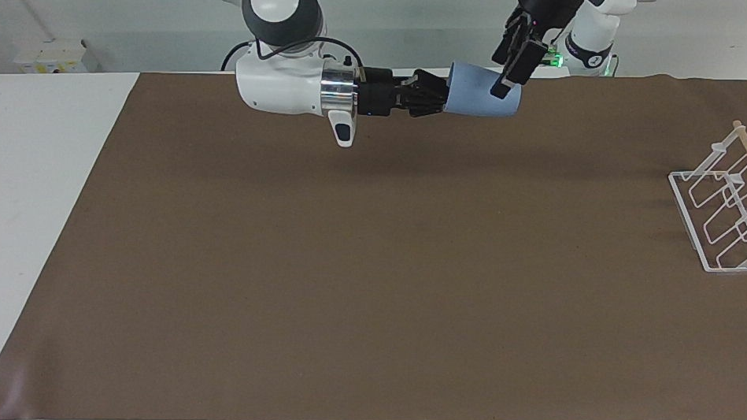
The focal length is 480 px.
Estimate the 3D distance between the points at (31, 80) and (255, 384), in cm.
99.0
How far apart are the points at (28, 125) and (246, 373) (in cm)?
82.0
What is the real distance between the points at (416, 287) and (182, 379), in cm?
42.5
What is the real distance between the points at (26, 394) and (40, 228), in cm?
33.4
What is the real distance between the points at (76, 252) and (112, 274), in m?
0.10
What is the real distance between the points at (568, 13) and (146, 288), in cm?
86.8
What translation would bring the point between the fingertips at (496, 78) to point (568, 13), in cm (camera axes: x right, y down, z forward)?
7.4, -5.8, -11.0
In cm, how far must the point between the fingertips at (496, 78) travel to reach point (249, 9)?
34.8
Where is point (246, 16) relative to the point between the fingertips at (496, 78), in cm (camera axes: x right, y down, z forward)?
-33.8, -7.0, -6.4
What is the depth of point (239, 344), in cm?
84.9
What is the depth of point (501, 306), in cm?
89.8
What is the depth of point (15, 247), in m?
0.94
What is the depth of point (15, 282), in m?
0.90
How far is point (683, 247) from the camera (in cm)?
96.9
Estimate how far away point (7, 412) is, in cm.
77.4
